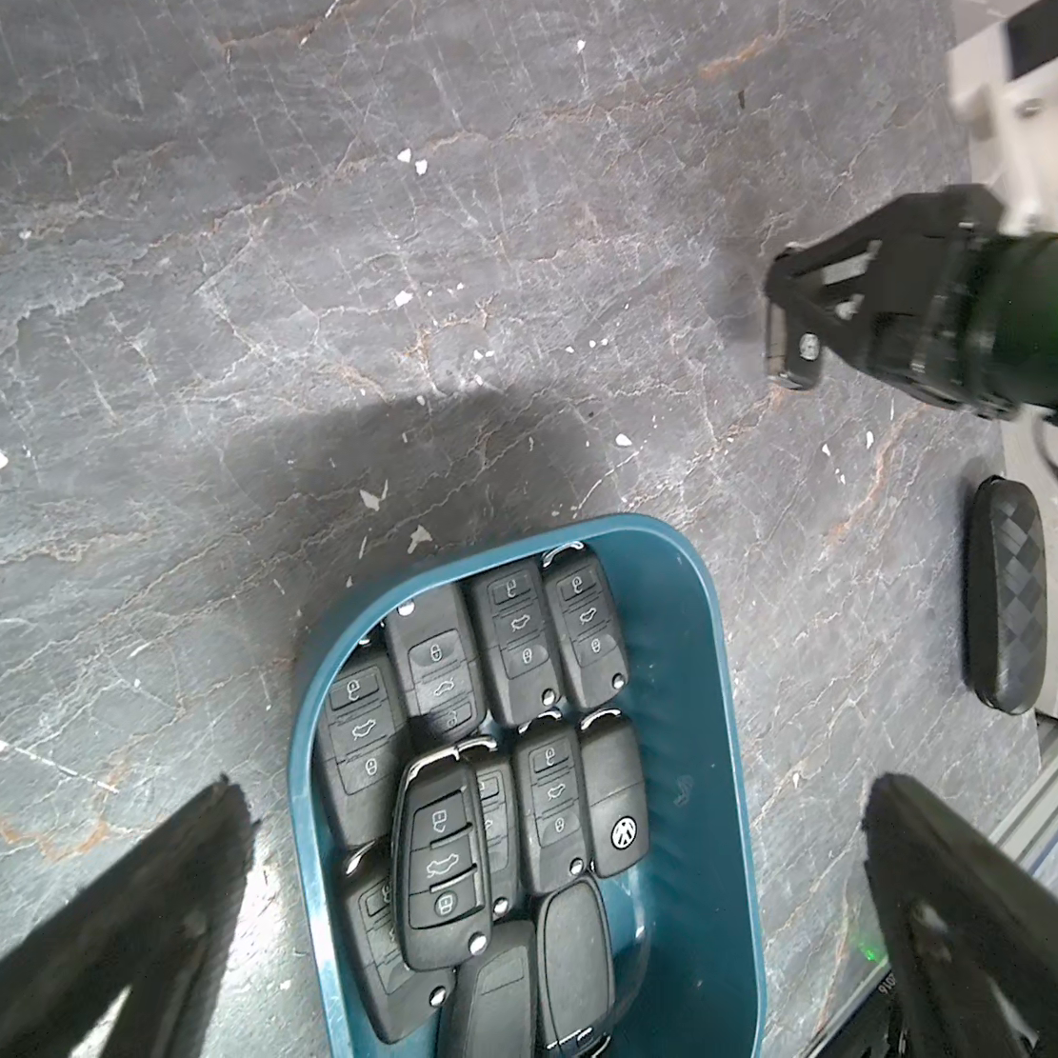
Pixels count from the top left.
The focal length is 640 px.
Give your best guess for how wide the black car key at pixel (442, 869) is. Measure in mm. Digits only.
32
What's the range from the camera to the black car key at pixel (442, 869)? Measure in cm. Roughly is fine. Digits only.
22
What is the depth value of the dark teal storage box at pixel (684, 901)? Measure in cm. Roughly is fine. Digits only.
29
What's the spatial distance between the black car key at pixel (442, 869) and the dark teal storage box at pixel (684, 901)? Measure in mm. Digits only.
134
